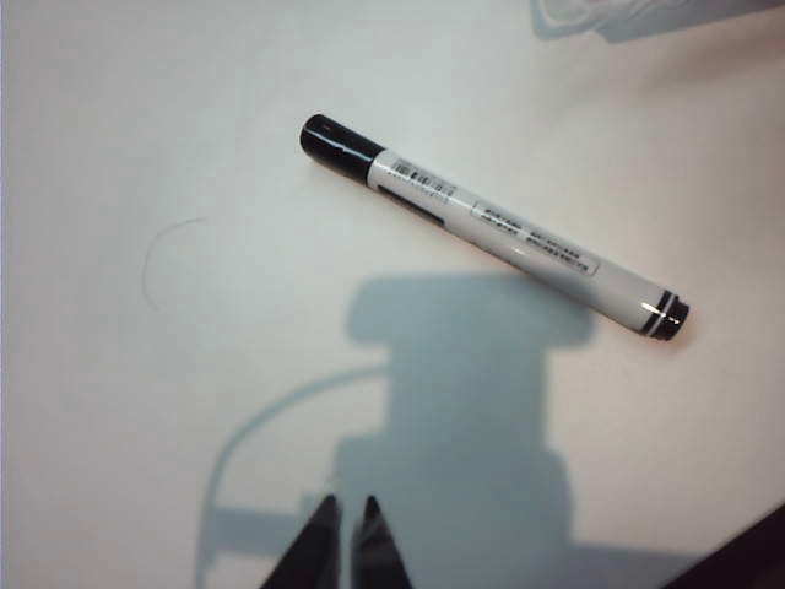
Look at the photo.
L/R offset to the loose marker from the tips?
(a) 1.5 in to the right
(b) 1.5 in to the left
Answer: (a)
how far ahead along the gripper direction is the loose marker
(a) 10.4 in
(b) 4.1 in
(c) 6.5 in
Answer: (b)
